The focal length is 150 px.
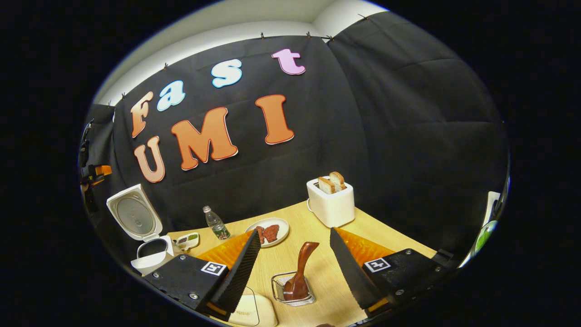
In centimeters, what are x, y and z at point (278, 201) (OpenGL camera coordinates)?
(-8.4, -23.4, -82.9)

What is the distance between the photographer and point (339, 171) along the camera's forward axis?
87.7 cm

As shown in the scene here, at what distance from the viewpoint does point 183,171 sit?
2.186 ft

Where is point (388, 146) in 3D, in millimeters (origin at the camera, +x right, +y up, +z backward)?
(554, 128, -703)

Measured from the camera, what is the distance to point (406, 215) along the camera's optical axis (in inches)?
25.78

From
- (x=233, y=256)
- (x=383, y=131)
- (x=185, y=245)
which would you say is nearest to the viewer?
(x=233, y=256)

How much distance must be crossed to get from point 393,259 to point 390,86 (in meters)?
0.88

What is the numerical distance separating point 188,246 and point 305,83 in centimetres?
120.1

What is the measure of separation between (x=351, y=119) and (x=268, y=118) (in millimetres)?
516

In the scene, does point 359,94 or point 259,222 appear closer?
point 259,222

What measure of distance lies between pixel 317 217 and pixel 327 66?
40.44 inches

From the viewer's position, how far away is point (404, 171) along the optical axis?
64.4 centimetres

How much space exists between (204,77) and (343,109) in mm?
892

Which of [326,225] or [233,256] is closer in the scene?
[233,256]

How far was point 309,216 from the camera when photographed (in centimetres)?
62.2

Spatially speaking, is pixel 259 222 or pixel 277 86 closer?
pixel 259 222

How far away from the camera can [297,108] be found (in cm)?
75.4

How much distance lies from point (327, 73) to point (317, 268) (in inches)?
43.74

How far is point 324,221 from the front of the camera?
50.2cm

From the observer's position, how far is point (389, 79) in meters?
0.53

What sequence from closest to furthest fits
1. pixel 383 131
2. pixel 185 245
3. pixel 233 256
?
pixel 233 256 → pixel 185 245 → pixel 383 131

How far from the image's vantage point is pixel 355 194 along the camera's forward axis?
3.000 ft

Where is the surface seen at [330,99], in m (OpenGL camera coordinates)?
(0.229, 0.463, -0.780)
